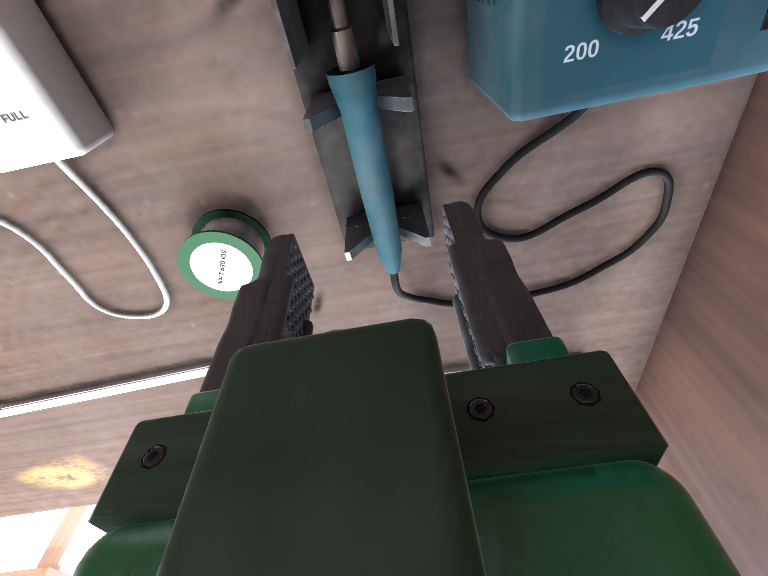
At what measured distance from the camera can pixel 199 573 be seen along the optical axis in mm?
36

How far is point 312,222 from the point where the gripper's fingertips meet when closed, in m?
0.110

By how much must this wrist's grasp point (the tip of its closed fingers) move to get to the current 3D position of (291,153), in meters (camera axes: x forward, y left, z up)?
(0.068, 0.050, 0.062)

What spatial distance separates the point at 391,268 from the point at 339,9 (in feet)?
0.420

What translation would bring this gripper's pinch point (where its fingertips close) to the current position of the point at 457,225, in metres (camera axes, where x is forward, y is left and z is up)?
(-0.025, -0.029, 0.005)

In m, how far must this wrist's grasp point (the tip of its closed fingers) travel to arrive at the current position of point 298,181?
0.105

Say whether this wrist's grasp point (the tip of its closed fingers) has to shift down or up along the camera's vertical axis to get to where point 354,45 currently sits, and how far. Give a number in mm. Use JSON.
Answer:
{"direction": "up", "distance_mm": 83}

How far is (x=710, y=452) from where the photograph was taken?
0.300m

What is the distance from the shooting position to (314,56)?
0.617 feet

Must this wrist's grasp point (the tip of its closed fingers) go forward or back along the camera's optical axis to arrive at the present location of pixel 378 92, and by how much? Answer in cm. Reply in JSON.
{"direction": "forward", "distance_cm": 2.0}

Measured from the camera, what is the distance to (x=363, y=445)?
0.042 metres

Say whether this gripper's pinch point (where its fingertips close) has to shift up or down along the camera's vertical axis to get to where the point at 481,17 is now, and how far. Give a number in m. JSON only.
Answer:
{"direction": "up", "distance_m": 0.096}

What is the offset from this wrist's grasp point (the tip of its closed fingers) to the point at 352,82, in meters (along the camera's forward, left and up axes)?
(0.001, 0.009, 0.068)

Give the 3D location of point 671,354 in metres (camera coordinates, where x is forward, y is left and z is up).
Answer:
(0.327, -0.244, -0.056)

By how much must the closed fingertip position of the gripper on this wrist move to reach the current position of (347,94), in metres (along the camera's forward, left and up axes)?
(0.005, 0.011, 0.065)

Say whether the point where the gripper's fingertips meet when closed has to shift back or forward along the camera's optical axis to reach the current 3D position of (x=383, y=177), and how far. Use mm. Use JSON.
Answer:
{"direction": "forward", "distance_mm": 34}

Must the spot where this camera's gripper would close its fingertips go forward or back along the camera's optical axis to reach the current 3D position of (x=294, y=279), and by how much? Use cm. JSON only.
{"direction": "back", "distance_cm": 1.8}

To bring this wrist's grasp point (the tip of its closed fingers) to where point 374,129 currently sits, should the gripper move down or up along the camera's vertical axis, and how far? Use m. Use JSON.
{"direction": "up", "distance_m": 0.056}
